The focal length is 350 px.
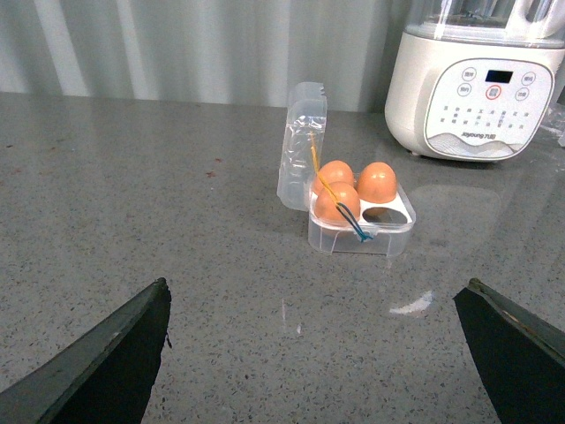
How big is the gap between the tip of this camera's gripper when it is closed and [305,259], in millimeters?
221

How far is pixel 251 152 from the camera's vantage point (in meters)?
0.54

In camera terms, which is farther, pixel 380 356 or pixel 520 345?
pixel 380 356

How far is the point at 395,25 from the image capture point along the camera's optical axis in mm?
657

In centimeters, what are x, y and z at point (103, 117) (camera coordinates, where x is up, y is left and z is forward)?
(18.7, 33.4, 65.7)

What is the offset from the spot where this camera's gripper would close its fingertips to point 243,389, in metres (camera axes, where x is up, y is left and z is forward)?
(-0.082, 0.032, 0.109)

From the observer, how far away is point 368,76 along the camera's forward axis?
709 mm

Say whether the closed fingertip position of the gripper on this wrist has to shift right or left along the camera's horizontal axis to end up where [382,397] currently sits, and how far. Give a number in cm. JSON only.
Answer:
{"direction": "right", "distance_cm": 5.2}

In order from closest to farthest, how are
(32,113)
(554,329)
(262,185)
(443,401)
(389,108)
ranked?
(554,329)
(443,401)
(262,185)
(389,108)
(32,113)

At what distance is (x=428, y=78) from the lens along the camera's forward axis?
1.527 feet

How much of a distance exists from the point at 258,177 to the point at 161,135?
0.744ft

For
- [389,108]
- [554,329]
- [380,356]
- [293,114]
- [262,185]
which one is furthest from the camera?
[389,108]

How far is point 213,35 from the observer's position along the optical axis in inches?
26.87

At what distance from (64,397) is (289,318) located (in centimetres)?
21.0

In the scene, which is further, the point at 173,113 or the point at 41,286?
the point at 173,113

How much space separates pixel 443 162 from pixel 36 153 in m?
0.60

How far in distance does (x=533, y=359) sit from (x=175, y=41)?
30.21 inches

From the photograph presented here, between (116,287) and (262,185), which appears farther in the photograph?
(262,185)

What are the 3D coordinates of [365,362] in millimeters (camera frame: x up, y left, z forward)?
(-95, -55, 230)

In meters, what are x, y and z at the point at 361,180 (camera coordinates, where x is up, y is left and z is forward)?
(0.037, -0.081, 0.360)

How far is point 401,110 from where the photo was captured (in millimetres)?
523

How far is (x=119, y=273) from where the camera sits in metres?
0.29

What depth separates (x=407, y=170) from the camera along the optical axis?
0.51m

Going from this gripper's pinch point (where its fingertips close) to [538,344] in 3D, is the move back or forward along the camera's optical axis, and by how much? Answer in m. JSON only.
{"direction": "back", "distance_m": 0.028}

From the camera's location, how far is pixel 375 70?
2.301 feet

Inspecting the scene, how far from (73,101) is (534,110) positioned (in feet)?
2.75

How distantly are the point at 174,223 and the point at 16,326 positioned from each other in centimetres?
15.7
